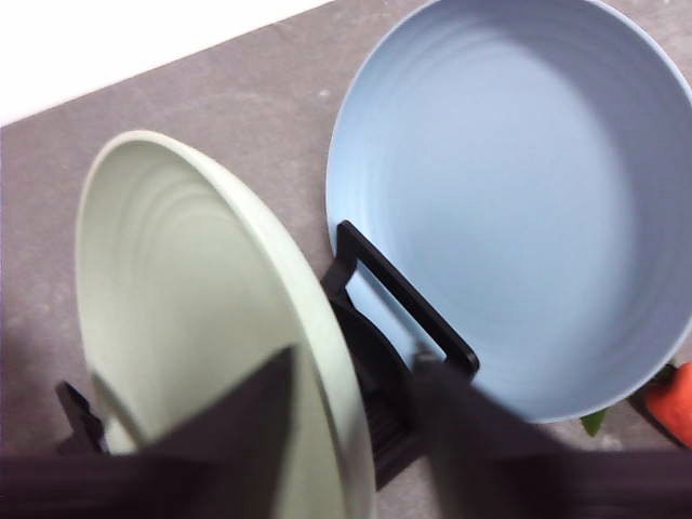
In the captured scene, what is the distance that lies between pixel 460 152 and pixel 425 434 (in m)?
0.175

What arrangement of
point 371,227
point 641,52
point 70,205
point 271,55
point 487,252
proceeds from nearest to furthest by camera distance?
1. point 641,52
2. point 487,252
3. point 371,227
4. point 70,205
5. point 271,55

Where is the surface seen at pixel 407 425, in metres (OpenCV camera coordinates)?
(0.029, 0.089, 0.266)

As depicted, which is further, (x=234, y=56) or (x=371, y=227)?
(x=234, y=56)

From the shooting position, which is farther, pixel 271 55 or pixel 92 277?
pixel 271 55

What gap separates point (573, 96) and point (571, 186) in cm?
3.8

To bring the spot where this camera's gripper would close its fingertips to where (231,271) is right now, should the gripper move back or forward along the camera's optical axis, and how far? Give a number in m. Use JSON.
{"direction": "forward", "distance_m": 0.054}

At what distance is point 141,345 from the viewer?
228 mm

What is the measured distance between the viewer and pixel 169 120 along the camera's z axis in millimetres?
444

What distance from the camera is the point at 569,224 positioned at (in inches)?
8.77

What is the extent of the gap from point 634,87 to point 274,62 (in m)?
0.387

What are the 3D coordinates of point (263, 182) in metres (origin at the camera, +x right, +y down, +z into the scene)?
(-0.074, -0.063, 0.398)

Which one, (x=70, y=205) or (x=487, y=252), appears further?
(x=70, y=205)

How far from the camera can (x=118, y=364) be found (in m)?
0.234

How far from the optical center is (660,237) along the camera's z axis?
18.9 cm

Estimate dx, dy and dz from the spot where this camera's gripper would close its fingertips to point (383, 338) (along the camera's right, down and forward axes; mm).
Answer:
(17, 19, 153)

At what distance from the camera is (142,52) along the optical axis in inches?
18.67

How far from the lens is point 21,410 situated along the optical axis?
298 mm

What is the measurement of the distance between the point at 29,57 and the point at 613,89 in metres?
0.461

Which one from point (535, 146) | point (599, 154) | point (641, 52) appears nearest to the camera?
point (641, 52)

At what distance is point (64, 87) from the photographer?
455 millimetres

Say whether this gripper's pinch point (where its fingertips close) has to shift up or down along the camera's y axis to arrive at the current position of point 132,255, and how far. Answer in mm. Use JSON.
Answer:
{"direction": "up", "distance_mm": 29}

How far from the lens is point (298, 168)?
0.407 meters

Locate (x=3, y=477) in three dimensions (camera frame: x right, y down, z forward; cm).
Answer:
(-3.9, 2.4, 5.5)

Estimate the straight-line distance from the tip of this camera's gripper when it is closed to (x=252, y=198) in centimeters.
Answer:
5.8

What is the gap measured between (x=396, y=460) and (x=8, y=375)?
0.249 metres

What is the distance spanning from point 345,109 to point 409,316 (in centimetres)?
12.2
